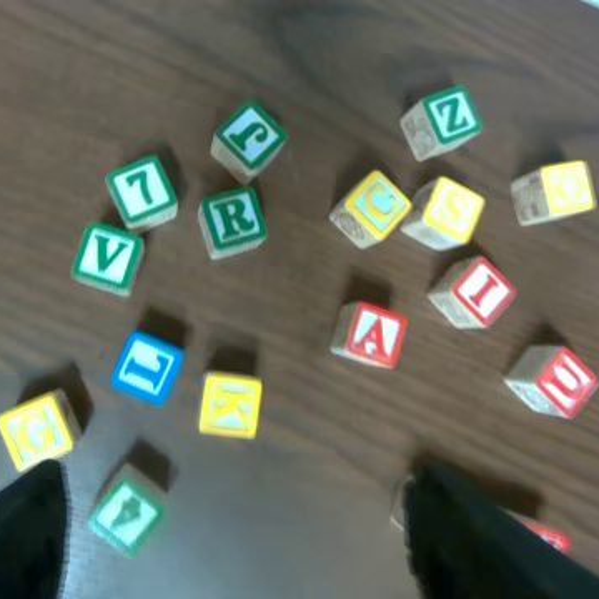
- If you measured both the red-lettered wooden cube at x=553, y=381 and the yellow cube at x=232, y=400, which would turn out narrower?
= yellow cube
- Which way must the yellow cube at x=232, y=400 move to reach the red-lettered wooden cube at x=553, y=381, left or right?
= right
- Is the yellow-topped cube at x=441, y=225 slimmer than 3 inches?
= Yes.
- Reply with right or left: which side of the yellow-topped cube at x=441, y=225 is the yellow cube at x=232, y=400 on in the image?
= left
- Picture-wise, does getting the yellow-topped cube at x=441, y=225 to the yellow cube at x=232, y=400 require moving it down or up?
= down
- Hey, in this wrist-cam shot, is the yellow-topped cube at x=441, y=225 down or up from the red-lettered wooden cube at x=553, y=381?
= up
